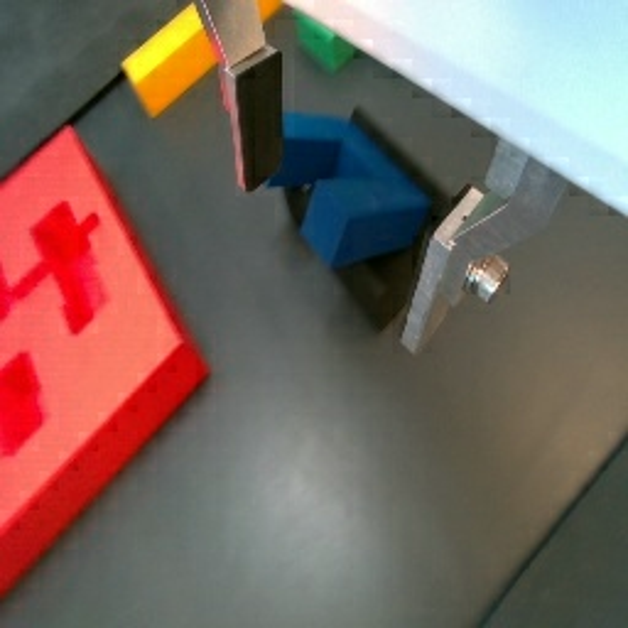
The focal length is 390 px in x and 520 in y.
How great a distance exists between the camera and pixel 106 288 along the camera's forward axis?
0.294m

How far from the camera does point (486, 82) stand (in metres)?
0.066

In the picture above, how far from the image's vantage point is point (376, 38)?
0.077m

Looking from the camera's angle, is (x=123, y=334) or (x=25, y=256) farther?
(x=25, y=256)

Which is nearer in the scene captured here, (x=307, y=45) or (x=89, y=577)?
(x=89, y=577)

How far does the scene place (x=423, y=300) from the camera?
0.406ft

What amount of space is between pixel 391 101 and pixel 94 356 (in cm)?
31.1

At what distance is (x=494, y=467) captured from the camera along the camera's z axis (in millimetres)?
254

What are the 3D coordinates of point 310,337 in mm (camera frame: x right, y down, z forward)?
(3, 12, 308)

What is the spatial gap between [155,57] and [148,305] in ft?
0.779

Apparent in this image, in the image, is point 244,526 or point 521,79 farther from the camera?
point 244,526

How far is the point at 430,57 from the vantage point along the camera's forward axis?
0.071m

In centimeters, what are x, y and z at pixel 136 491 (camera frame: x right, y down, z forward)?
(-13.1, 10.1, 29.3)

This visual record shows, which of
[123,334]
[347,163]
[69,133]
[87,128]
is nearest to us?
[123,334]

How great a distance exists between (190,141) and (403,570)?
14.12 inches

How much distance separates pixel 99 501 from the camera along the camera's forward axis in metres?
0.296

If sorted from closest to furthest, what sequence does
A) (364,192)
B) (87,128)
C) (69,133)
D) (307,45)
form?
(364,192)
(69,133)
(307,45)
(87,128)

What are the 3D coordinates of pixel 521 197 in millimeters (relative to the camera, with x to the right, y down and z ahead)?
(53, -22, 93)

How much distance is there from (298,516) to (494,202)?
21.6 centimetres

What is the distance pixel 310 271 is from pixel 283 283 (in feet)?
0.080

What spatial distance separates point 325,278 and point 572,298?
18.6 cm

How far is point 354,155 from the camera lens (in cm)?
29.5

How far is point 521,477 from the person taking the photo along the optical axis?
0.249m
